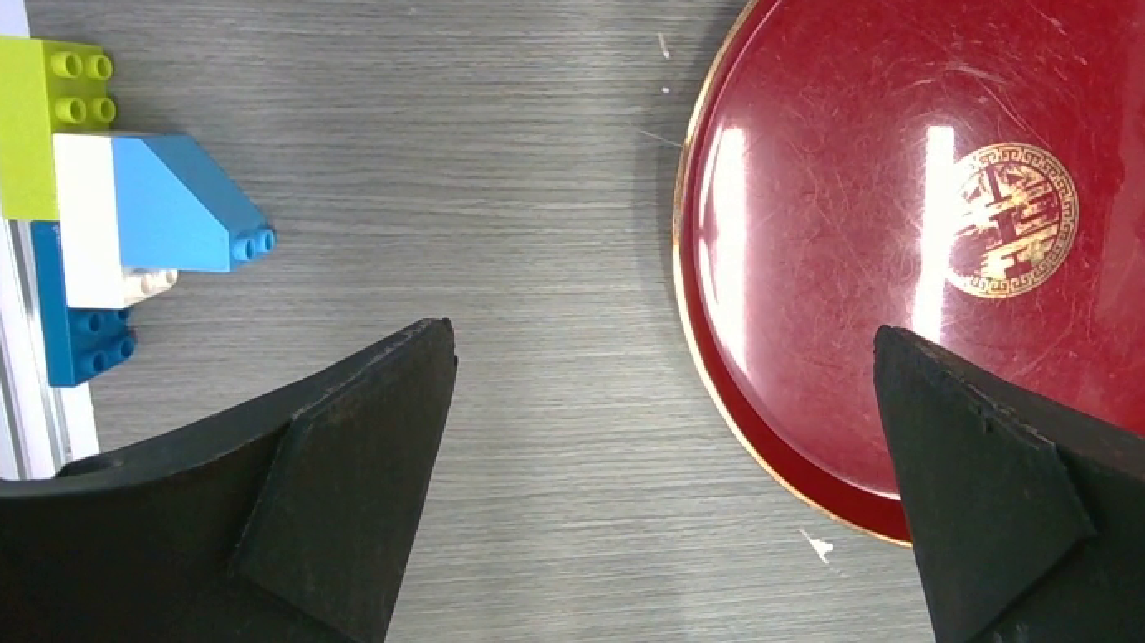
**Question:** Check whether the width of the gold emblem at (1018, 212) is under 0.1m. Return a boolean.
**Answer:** true

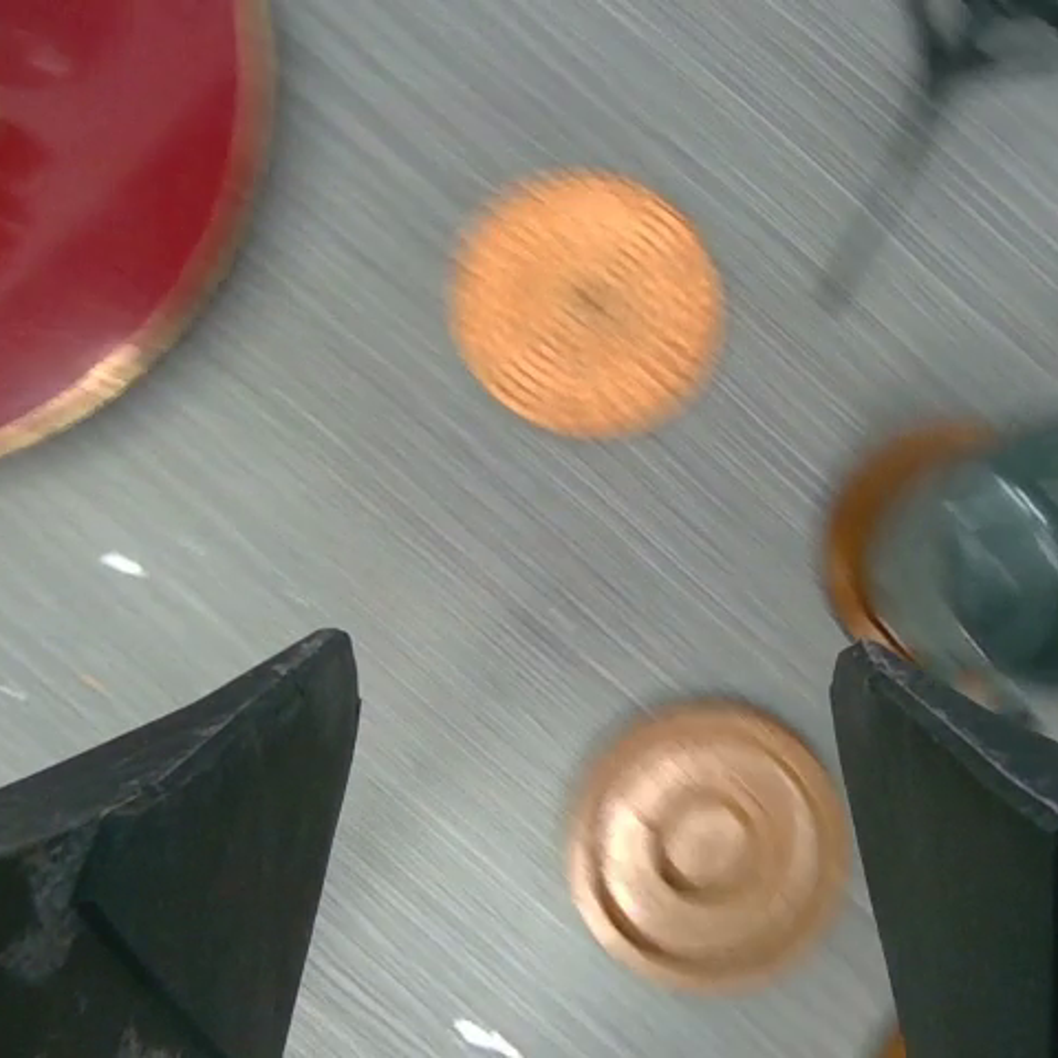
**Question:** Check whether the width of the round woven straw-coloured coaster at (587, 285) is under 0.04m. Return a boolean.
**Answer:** false

